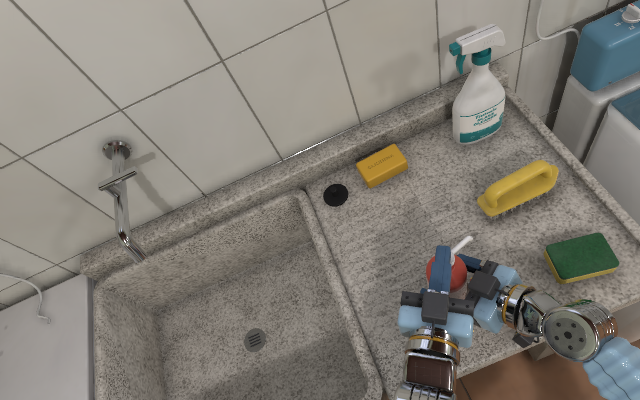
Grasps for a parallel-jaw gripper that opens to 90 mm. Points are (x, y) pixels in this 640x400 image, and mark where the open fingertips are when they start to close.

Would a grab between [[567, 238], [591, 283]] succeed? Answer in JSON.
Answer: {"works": true}

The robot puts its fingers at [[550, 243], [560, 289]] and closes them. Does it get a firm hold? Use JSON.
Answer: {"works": true}

